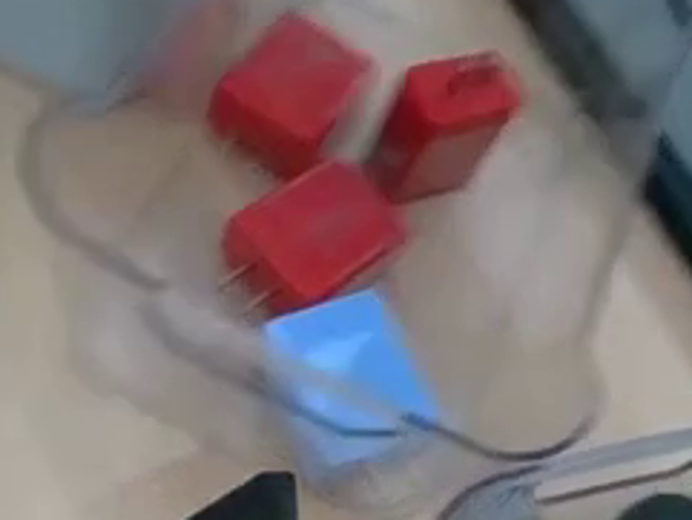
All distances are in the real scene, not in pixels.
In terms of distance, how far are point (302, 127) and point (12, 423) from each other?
5.96 inches

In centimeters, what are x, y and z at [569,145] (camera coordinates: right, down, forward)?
(10.8, -5.5, 45.0)

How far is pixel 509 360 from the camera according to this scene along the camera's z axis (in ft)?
1.245

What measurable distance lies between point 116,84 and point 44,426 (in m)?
0.147

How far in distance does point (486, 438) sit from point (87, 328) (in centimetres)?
15.4

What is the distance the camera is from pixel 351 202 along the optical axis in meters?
0.360

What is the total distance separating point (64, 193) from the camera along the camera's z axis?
36.7 centimetres

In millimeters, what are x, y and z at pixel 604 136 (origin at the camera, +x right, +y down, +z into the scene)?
(127, -60, 457)

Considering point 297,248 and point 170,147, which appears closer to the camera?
point 297,248

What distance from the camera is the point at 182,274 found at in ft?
1.187

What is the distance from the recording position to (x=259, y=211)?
1.143 feet

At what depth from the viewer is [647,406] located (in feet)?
1.270

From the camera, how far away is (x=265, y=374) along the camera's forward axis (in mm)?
338

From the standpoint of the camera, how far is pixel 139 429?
1.072 ft

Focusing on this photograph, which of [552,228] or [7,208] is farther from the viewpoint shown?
[552,228]

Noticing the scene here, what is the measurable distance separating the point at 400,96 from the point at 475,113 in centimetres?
2.9

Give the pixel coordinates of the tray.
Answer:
(512, 159)

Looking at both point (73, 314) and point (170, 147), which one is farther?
point (170, 147)
